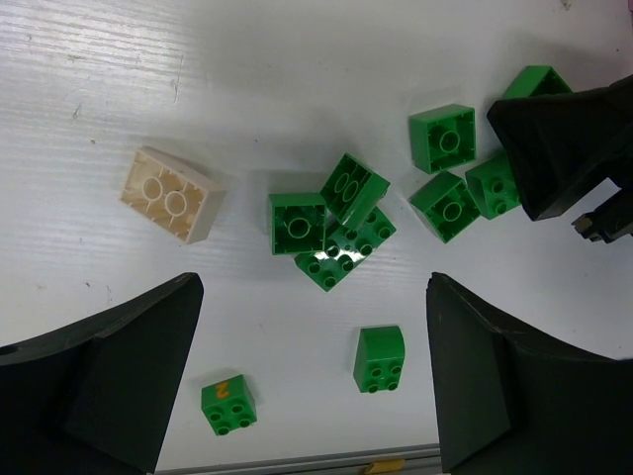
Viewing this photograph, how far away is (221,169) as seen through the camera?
0.222m

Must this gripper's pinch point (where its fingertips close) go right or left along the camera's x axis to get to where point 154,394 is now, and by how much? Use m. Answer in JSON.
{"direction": "left", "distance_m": 0.041}

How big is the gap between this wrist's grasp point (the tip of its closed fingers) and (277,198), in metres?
0.086

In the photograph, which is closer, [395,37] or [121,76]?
[121,76]

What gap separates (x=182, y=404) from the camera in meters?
0.285

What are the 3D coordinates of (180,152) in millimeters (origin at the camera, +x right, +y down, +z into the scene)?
(-75, -48, 212)

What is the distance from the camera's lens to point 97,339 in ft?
0.283

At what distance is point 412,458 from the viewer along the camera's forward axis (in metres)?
0.391

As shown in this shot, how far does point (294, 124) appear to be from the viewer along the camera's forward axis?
22.1 centimetres

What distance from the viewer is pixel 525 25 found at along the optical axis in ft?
0.750

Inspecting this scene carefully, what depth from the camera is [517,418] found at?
0.069 meters

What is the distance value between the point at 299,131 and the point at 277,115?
0.050 ft

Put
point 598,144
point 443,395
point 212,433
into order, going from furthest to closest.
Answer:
point 212,433
point 598,144
point 443,395

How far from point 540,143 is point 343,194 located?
0.106 m

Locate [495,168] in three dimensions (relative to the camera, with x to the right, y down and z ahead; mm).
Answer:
(116, -47, 252)

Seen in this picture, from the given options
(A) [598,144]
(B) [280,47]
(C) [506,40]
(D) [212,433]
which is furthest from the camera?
(D) [212,433]

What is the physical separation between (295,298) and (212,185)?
10.4 centimetres

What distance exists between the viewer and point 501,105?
0.729 feet

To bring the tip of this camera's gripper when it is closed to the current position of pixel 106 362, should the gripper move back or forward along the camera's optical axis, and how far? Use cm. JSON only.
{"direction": "back", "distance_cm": 6.0}

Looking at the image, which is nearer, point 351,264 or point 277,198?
point 277,198

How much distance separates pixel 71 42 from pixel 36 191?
0.078 meters

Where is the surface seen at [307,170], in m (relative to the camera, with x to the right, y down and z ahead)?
(-0.006, -0.042, 0.234)

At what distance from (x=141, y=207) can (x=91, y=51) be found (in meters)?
0.077

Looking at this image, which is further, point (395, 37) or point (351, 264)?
point (351, 264)

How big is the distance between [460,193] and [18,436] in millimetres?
240

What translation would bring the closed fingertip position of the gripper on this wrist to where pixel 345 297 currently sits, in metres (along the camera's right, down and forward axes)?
(0.027, 0.024, 0.131)

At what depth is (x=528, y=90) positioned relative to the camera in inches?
8.93
